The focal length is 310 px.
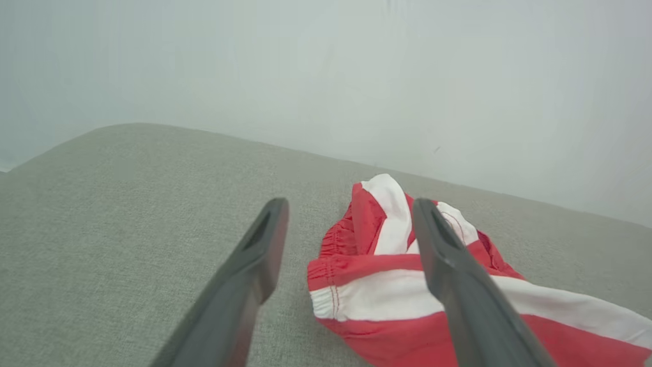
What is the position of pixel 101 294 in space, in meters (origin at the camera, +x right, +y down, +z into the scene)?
(-0.158, 0.078, 0.216)

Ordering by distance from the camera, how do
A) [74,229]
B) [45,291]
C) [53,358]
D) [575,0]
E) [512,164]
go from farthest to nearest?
1. [512,164]
2. [575,0]
3. [74,229]
4. [45,291]
5. [53,358]

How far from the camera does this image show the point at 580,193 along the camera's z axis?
0.710 meters

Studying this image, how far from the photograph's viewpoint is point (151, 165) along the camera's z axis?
1.210 feet

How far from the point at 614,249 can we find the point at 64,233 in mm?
633

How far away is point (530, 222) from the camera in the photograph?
414 millimetres

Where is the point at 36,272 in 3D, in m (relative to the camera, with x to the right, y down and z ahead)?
(-0.211, 0.065, 0.222)

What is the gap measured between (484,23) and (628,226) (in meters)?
0.443

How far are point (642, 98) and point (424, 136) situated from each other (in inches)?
18.31

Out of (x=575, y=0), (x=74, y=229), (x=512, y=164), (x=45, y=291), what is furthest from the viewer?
(x=512, y=164)

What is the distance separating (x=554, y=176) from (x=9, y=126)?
1.241 meters

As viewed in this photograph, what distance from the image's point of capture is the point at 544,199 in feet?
2.363

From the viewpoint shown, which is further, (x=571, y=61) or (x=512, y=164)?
(x=512, y=164)

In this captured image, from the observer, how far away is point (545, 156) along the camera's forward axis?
67.4cm

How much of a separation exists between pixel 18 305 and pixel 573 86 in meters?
0.862

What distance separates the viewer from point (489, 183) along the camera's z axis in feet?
2.326

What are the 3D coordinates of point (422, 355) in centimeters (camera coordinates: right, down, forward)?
(5.9, 10.5, 18.1)

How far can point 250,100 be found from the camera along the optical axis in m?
0.648

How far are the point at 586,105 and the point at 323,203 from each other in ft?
2.099

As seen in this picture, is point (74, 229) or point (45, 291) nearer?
point (45, 291)

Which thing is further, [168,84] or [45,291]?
[168,84]

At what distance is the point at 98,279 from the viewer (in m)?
0.226

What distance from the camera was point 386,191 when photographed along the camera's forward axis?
0.807ft
